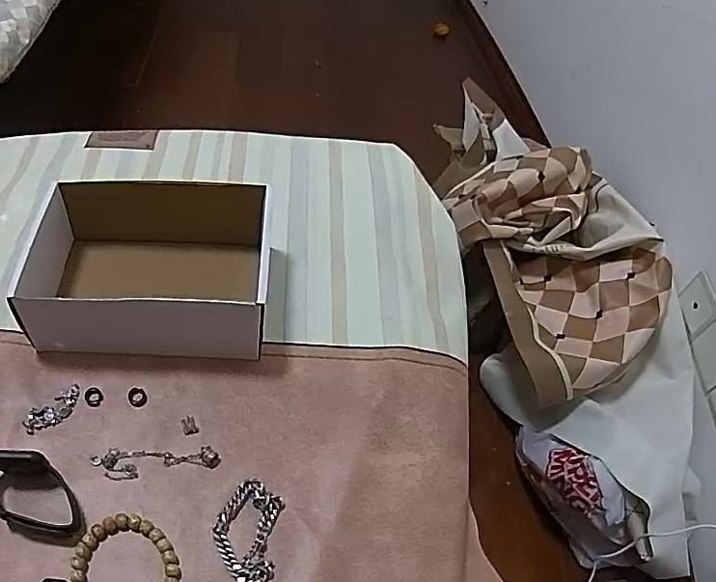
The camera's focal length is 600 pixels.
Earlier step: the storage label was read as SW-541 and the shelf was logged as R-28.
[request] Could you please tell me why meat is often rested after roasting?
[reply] Resting lets the meat hold on to more of its juices when it is cut.
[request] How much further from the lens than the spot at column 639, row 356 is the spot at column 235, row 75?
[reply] 62 centimetres.
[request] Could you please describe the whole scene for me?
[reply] An open, empty box sits on a padded surface, with several pieces of jewelry laid out in front of it. To the right, crumpled fabric and a plastic bag lie beside a pale wall. A dark reddish-brown floor is visible in the background.
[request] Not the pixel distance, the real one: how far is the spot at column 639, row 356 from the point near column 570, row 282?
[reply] 15 centimetres.
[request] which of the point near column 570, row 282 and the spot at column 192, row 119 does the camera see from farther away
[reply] The spot at column 192, row 119.
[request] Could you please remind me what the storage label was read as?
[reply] The storage label was read as SW-541.
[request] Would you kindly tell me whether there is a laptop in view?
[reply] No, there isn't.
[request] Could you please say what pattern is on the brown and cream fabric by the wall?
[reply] It has a checked, diamond-like pattern.
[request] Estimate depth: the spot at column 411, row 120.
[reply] 143 centimetres.
